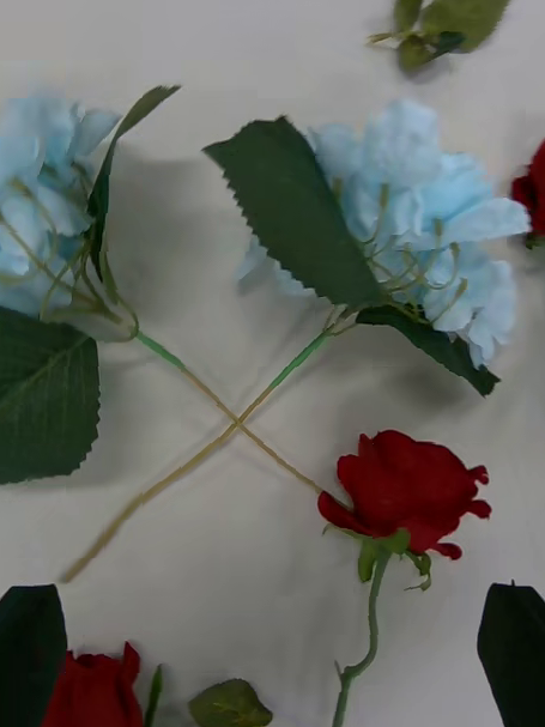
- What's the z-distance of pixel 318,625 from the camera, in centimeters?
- The depth is 29.2 centimeters.
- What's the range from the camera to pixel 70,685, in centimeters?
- Maybe 21.5 centimeters.
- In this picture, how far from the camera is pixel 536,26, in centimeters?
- About 35.4 centimeters.
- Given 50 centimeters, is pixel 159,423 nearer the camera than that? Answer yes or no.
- Yes
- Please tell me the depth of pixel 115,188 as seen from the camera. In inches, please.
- Maybe 10.5 inches.
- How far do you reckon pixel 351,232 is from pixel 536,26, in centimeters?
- Looks like 28.1 centimeters.
